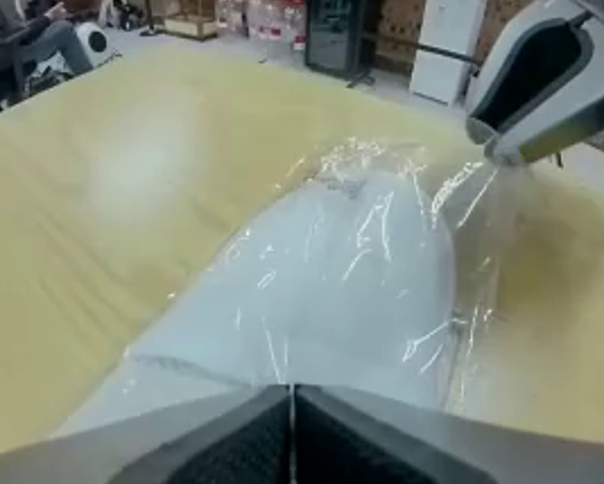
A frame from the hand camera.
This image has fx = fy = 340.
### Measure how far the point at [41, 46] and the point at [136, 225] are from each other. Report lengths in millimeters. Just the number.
1994

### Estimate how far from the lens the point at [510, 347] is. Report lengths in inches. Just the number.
5.8

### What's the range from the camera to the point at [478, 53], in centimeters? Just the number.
192.6

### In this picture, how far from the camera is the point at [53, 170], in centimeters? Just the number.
22.9

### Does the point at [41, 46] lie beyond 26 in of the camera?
yes

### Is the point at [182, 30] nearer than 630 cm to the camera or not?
yes

